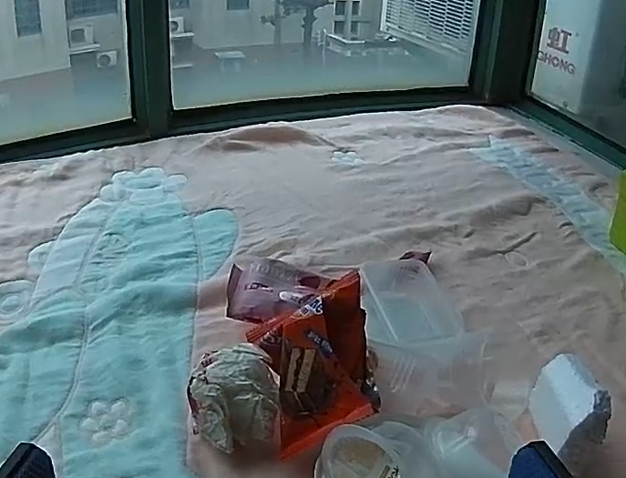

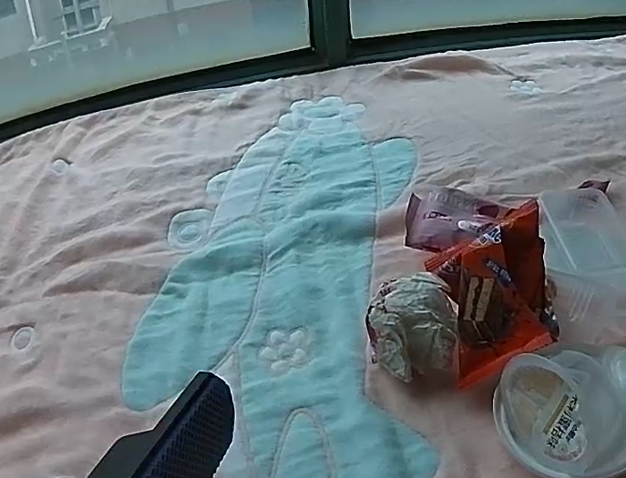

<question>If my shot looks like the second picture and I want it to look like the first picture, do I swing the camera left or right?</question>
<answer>right</answer>
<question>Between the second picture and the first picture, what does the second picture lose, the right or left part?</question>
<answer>right</answer>
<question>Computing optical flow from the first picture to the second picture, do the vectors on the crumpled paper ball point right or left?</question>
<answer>right</answer>
